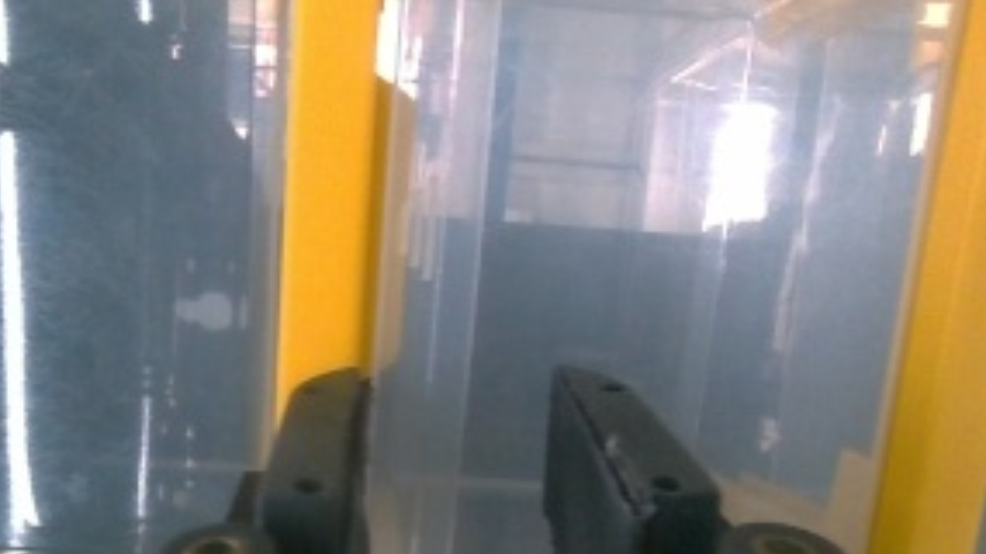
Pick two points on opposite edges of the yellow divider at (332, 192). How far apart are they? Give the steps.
Physical span ≈ 1.2 cm
Opposite edges: (286, 190), (376, 194)
Span in pixels = √((376 - 286)² + (194 - 190)²) = 90 px
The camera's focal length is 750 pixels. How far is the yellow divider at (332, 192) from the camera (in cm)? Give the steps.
Depth = focal length · physical span / span in pixels = 750 · 1.2 / 90 = 10.0 cm
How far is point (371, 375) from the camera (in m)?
0.107
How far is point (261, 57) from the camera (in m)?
0.109
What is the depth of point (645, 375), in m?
0.116
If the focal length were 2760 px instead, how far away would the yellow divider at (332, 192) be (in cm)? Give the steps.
Depth = focal length · physical span / span in pixels = 2760 · 1.2 / 90 = 36.8 cm
